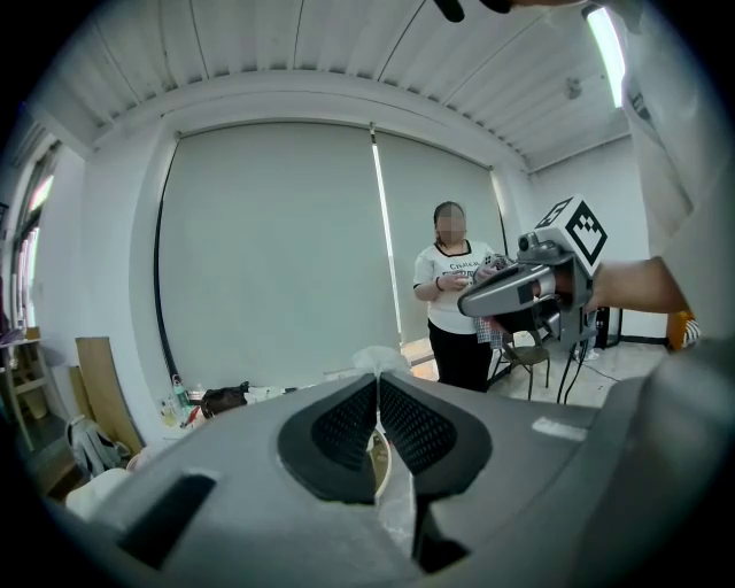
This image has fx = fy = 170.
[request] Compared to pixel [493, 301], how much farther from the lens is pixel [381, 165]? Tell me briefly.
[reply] Close to 1.136 m.
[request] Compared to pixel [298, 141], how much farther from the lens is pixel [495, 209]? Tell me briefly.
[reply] Close to 0.809 m.
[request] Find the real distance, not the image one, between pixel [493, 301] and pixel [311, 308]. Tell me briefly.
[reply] Straight line: 1.087 m.
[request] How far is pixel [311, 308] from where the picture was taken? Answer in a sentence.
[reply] Pixel [311, 308] sits about 1.111 m away.
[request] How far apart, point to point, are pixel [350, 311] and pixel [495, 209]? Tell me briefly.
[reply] roughly 2.251 m
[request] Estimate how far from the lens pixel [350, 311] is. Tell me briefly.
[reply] Looks like 1.196 m.
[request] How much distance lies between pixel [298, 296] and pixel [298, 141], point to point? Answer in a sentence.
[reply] It comes to 1.236 m.
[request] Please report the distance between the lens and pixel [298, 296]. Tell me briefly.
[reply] Maybe 1.083 m.
